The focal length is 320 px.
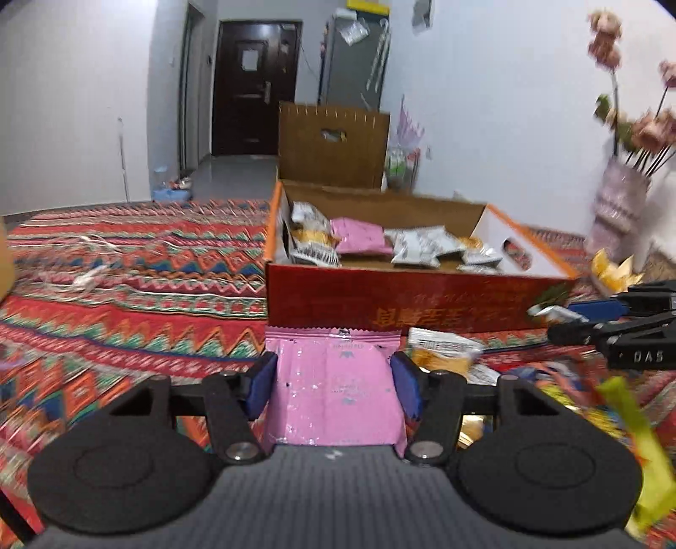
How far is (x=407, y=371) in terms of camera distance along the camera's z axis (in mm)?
116

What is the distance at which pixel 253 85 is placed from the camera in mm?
3703

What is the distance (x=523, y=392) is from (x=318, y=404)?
0.074 metres

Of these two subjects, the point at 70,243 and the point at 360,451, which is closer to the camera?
the point at 360,451

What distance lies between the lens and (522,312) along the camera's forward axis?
28.3 centimetres

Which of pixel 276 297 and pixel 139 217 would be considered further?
pixel 139 217

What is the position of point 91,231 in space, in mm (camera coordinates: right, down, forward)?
(-378, -77, 378)

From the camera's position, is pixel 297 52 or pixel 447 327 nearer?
pixel 447 327

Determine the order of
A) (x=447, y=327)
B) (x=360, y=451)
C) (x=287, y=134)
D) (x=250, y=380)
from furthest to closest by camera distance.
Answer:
(x=287, y=134) > (x=447, y=327) > (x=250, y=380) > (x=360, y=451)

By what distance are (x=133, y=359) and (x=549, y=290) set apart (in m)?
0.390

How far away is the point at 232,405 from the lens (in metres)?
0.078

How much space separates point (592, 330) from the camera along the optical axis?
0.155 m

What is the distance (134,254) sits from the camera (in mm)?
340

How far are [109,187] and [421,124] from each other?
2.526 meters

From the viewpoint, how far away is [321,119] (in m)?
0.999

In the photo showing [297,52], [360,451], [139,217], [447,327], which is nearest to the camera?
[360,451]

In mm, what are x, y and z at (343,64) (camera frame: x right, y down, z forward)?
(68, -1933, 2338)

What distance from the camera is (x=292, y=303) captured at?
9.44 inches

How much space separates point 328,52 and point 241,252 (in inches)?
108.30

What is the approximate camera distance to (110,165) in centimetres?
202.2

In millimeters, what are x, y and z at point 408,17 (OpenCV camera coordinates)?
(563, -2044, 1761)

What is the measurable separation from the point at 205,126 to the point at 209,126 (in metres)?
0.170

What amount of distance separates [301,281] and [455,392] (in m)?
0.159
